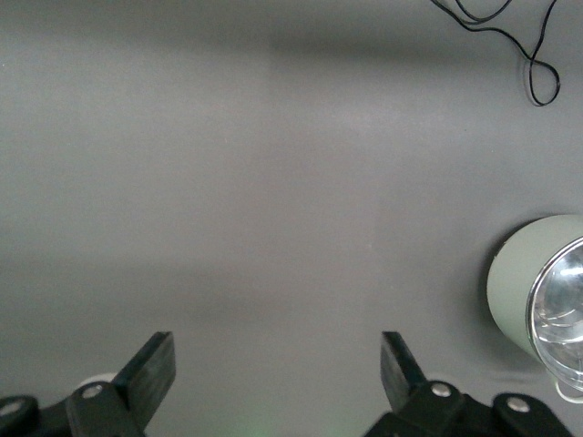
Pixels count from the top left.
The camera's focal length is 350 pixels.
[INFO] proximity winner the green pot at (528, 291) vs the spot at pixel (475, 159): The green pot at (528, 291).
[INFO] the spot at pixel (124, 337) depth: 66.5 centimetres.
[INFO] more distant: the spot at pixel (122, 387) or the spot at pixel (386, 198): The spot at pixel (386, 198).
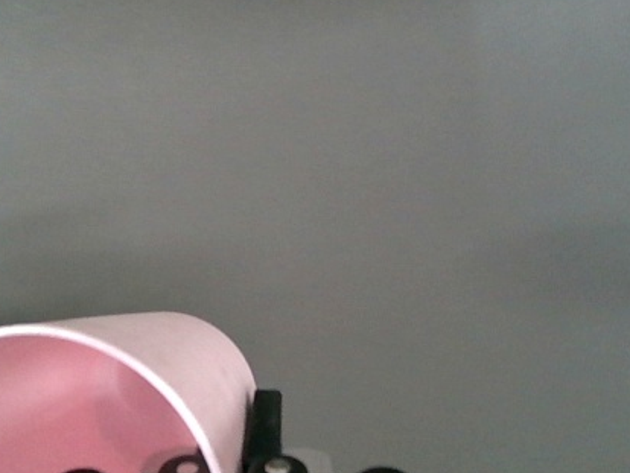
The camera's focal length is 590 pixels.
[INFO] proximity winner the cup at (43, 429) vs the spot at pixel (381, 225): The cup at (43, 429).
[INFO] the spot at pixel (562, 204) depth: 55.7 centimetres.
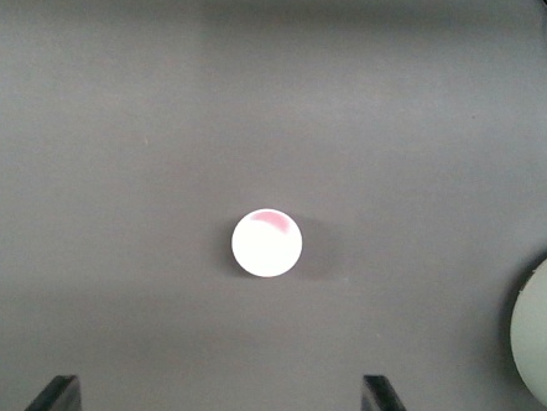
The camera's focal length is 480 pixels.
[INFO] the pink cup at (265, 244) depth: 57.8 centimetres.
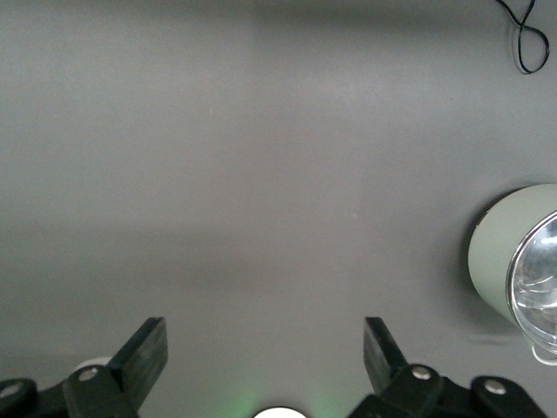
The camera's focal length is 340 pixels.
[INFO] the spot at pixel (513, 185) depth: 59.1 centimetres.
